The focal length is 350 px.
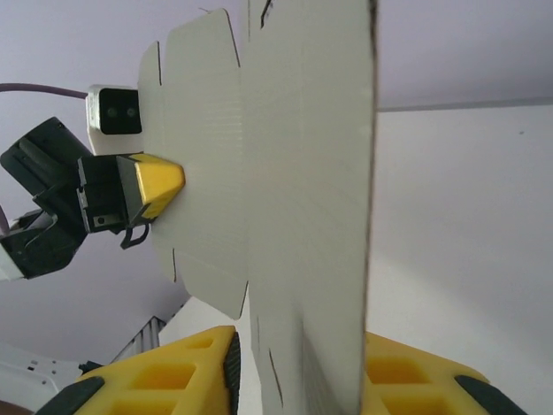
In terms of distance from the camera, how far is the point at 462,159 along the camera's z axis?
0.49 meters

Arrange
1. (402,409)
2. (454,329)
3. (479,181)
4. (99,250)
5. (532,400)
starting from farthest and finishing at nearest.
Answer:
(99,250) → (479,181) → (454,329) → (532,400) → (402,409)

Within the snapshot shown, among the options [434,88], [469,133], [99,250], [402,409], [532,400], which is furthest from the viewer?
[99,250]

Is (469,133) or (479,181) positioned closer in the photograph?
(479,181)

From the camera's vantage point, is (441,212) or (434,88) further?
(434,88)

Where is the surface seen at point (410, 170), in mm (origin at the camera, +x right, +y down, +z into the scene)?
(216, -60, 559)

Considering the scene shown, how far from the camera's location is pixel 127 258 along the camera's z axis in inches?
35.57

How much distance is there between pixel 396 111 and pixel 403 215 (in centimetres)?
31.8

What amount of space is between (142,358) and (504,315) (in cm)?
35.1

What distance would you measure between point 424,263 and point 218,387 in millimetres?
401

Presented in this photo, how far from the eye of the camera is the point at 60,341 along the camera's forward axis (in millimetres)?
938

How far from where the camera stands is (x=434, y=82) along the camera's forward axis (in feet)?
1.98

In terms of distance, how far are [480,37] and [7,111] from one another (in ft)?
2.86

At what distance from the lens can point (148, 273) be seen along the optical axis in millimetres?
931

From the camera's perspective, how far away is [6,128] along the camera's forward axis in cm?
71.5

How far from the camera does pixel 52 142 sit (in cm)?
30.1

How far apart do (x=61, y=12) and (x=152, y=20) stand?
166mm

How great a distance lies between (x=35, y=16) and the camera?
2.140ft

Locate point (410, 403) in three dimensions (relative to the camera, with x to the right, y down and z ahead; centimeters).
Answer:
(2.3, 3.4, 5.8)

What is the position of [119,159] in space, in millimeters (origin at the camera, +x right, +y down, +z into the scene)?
(-125, -38, 272)

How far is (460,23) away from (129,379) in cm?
59.3

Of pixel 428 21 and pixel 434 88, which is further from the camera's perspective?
pixel 434 88

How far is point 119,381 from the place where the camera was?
2.48 inches
